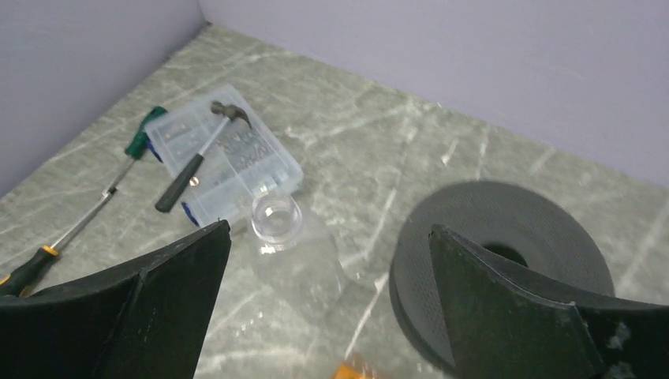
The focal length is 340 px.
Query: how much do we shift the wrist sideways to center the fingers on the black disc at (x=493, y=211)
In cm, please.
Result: 16.3 cm right
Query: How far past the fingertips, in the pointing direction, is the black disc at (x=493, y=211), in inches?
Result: 5.0 in
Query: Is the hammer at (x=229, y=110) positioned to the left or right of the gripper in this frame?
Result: left
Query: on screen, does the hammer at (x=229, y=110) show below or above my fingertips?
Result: above
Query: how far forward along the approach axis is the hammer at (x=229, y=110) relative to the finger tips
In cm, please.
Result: 28.5 cm
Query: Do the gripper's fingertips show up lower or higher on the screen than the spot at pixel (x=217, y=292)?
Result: higher
